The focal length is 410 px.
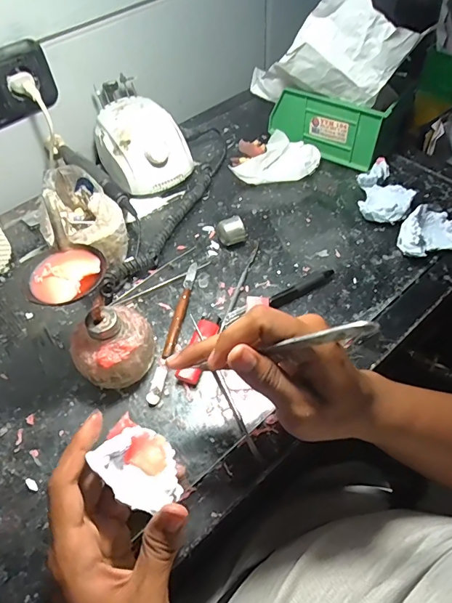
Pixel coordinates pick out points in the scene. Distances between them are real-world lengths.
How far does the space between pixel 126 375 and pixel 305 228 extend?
0.935 feet

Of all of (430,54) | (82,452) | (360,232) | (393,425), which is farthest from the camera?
(430,54)

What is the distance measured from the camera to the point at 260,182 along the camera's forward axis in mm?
550

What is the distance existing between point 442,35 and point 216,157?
504 mm

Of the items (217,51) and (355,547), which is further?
(217,51)

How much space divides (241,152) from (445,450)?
1.542 ft

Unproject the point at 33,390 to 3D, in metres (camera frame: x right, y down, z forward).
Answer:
(-0.189, 0.087, 0.404)

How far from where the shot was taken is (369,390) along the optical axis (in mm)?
308

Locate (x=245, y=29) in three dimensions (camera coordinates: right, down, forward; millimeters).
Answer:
(36, -492, 743)

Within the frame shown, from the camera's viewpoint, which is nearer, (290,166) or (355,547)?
(355,547)

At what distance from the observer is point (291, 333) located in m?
0.259

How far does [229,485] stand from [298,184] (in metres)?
0.398

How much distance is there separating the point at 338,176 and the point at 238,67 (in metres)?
0.377

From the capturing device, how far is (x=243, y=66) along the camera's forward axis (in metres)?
0.791

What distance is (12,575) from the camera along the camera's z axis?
1.027 feet

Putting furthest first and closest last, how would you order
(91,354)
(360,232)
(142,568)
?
(360,232)
(91,354)
(142,568)

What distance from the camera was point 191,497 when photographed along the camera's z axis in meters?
0.339

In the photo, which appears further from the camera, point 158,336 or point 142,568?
point 158,336

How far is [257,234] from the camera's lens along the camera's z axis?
51.4cm

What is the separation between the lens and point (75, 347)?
1.234 ft

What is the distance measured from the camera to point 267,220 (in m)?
0.529

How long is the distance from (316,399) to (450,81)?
82.1 centimetres

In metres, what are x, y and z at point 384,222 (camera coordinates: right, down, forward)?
(0.194, -0.097, 0.504)
